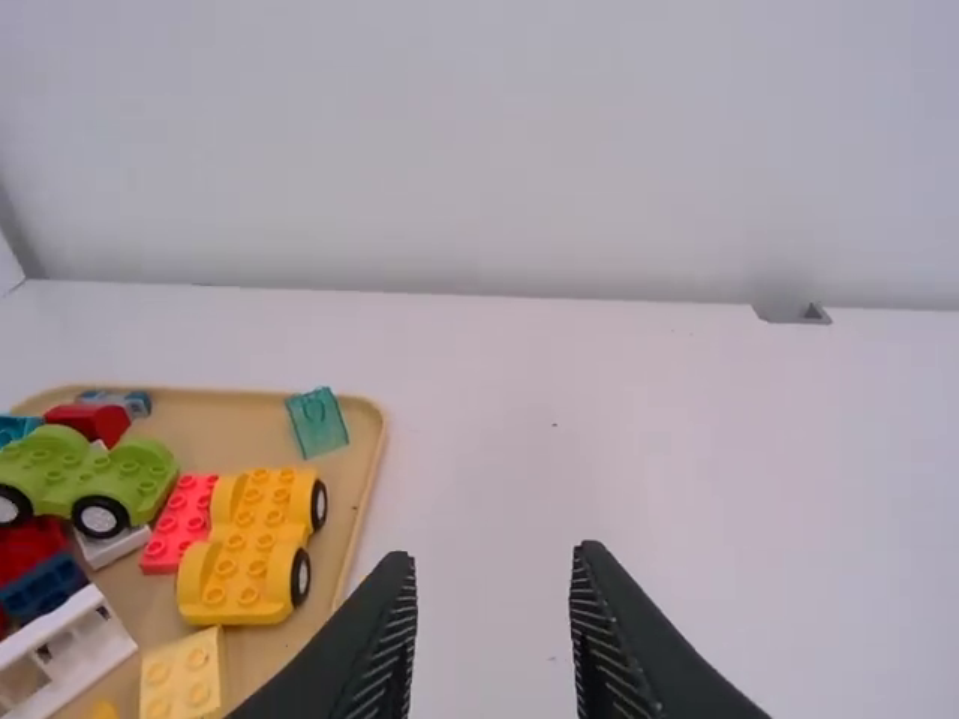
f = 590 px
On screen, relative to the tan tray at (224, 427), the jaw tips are lower.
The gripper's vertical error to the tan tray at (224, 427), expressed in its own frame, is 15 centimetres down.
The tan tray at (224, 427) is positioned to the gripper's left.
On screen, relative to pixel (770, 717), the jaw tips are higher.
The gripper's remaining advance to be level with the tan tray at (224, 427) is 28 centimetres.
